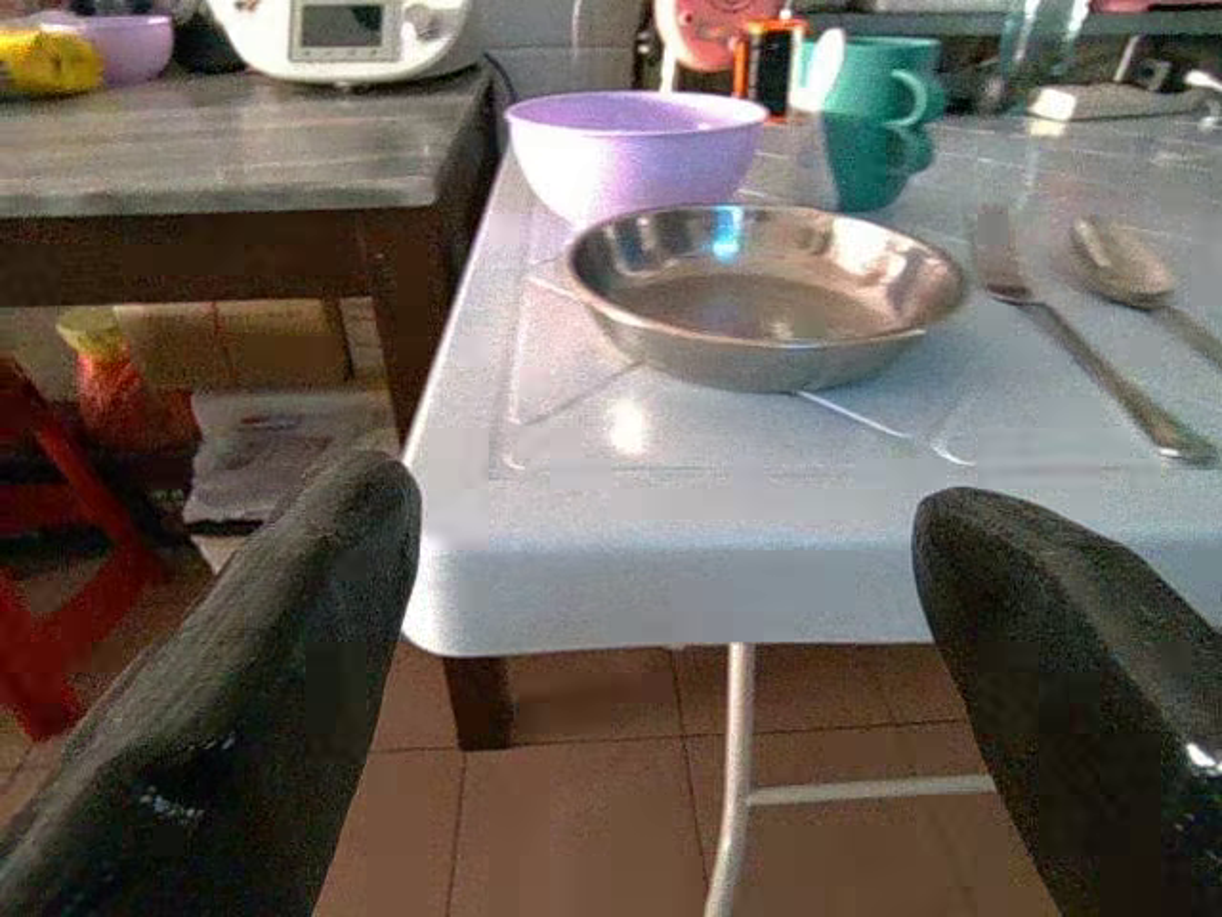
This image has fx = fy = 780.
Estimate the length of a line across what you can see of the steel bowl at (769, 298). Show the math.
Physical size ~ 14.0 cm
Endpoints: (583, 298), (961, 298)
Size in pixels = 961 - 583 = 378 px
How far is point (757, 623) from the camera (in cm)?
22.3
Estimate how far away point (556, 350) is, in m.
0.30
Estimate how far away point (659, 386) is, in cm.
28.2
